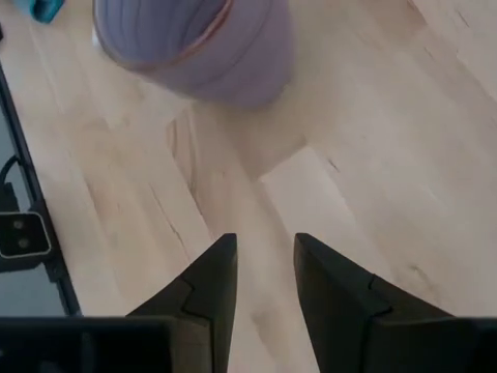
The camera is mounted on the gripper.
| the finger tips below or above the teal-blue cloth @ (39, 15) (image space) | below |
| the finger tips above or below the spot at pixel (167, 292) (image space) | above |
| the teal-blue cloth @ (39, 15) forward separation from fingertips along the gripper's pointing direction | 29 cm |
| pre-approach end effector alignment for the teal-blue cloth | 22 cm to the left, 10 cm up |
